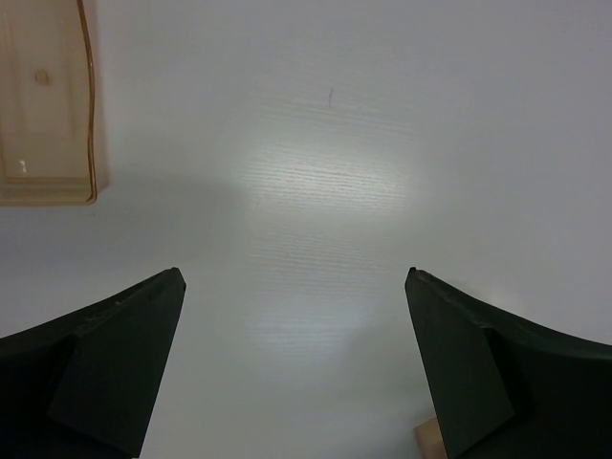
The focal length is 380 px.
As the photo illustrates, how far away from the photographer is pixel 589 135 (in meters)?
0.419

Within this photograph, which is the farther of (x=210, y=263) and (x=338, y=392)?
(x=338, y=392)

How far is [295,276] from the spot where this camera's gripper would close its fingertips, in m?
0.195

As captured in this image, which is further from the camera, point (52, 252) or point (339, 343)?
point (339, 343)

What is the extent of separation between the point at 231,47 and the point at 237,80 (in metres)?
0.025

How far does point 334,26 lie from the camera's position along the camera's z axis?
1.005ft

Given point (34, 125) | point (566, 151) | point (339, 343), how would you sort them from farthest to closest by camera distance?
point (566, 151) → point (339, 343) → point (34, 125)

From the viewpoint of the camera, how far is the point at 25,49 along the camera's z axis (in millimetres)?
246

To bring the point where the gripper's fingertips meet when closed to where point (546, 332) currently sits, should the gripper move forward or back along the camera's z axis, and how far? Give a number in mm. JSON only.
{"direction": "back", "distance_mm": 69}

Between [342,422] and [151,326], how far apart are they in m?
0.337

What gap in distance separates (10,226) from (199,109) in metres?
0.159

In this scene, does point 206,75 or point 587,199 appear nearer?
point 206,75

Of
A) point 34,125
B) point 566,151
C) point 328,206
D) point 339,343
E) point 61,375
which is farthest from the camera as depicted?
point 566,151

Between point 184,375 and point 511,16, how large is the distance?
0.452 metres

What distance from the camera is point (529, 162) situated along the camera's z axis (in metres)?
0.400

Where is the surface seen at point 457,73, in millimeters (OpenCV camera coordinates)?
(140, -148, 351)

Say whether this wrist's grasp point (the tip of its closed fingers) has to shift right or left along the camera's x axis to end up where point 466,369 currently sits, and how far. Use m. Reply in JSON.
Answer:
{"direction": "right", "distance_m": 0.046}

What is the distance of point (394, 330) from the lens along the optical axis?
39.1 cm

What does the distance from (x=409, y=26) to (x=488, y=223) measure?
0.213m

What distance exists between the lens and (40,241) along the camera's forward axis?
0.273 meters

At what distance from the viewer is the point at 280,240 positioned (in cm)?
33.1

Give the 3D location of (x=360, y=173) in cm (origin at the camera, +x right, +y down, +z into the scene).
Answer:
(4.7, -5.1, 34.2)

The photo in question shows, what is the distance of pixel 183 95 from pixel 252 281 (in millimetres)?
162

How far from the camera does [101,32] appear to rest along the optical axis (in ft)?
0.848

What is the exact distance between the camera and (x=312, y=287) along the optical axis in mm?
350

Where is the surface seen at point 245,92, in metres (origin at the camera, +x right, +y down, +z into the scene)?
(-0.051, -0.109, 0.297)

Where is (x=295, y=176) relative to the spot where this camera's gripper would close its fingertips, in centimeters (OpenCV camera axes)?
(-0.5, -6.5, 17.4)
